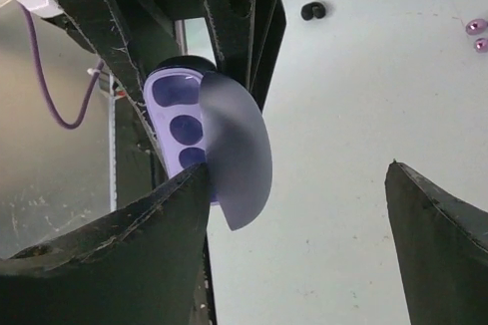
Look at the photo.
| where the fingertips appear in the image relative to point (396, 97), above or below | Below |
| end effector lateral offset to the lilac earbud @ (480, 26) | Right 16.2 cm |
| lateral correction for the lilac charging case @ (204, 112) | Left |
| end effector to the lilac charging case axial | 1.1 cm |
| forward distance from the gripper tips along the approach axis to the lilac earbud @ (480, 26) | 22.8 cm |
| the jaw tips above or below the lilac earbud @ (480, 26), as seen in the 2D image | Below |
